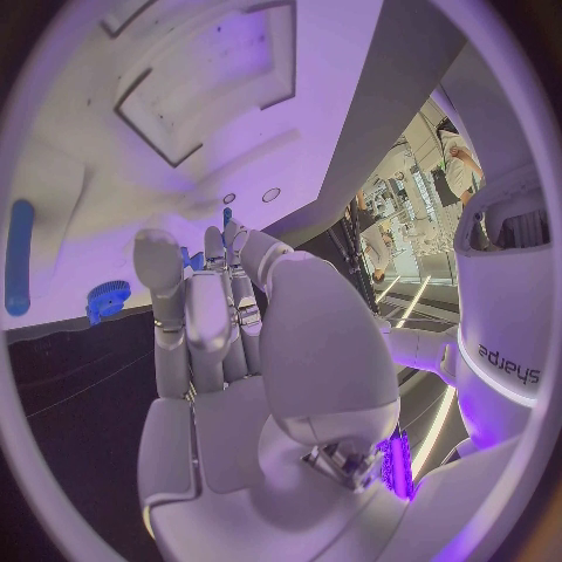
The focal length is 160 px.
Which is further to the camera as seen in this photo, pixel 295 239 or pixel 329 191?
pixel 295 239

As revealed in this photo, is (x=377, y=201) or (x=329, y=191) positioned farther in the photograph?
(x=377, y=201)

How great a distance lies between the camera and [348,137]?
131 mm

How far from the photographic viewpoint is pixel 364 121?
11.3cm

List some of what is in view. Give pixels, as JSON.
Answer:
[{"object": "wrists", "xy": [173, 360]}]

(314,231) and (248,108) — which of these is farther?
(314,231)

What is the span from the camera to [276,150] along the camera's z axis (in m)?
0.110

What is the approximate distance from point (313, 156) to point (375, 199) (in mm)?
3944

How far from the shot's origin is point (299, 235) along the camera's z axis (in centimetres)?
47.5

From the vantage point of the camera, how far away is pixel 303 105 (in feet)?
0.264

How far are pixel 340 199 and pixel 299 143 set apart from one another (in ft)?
0.854

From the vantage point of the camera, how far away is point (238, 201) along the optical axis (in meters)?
0.145

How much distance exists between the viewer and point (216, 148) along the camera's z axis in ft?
0.265

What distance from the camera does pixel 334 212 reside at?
16.66 inches

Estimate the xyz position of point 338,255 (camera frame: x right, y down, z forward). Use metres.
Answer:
(0.288, -0.087, 0.671)

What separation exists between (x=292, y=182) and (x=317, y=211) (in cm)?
18.8

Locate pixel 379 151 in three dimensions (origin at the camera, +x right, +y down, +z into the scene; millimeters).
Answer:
(168, -164, 187)
